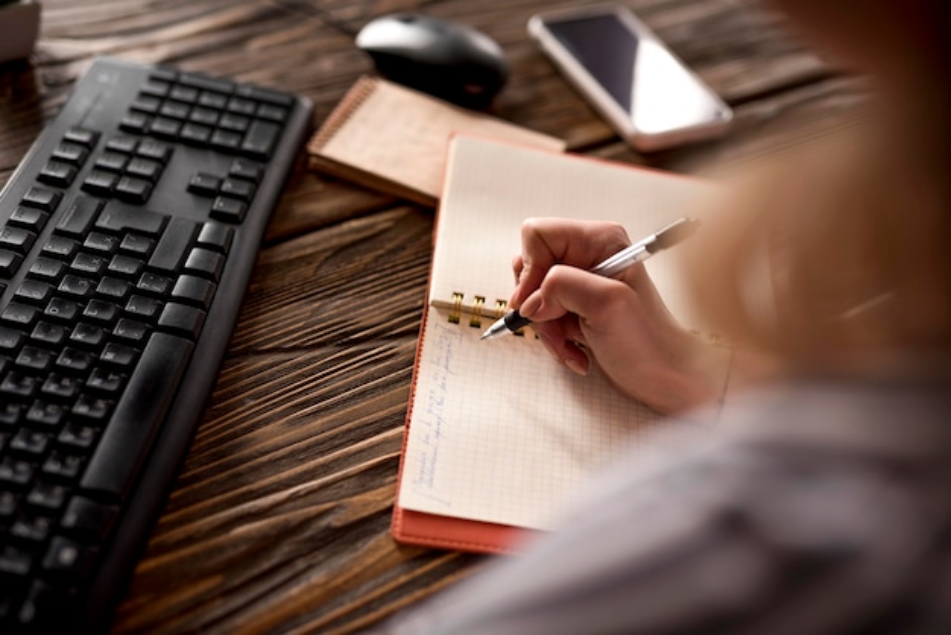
In reality, the smartphone screen is 5.1 cm wide.
The depth of the keyboard key seen at (137, 417) is 68.0 cm.
The longest measurement of the black computer mouse is around 10.3 cm.
The real-world width of the white pen is close to 1.0 cm.
The estimated length of the white pen is 13.4 cm.
The camera is separated from the smartphone screen by 96.9 cm.
